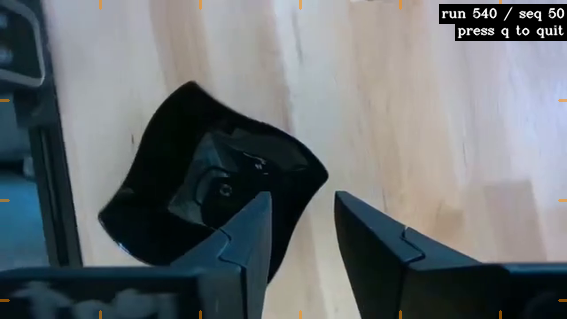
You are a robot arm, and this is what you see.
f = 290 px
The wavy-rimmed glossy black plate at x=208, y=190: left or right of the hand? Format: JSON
{"value": "left"}

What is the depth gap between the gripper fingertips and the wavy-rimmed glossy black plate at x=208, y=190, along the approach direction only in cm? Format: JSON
{"value_cm": 5.5}

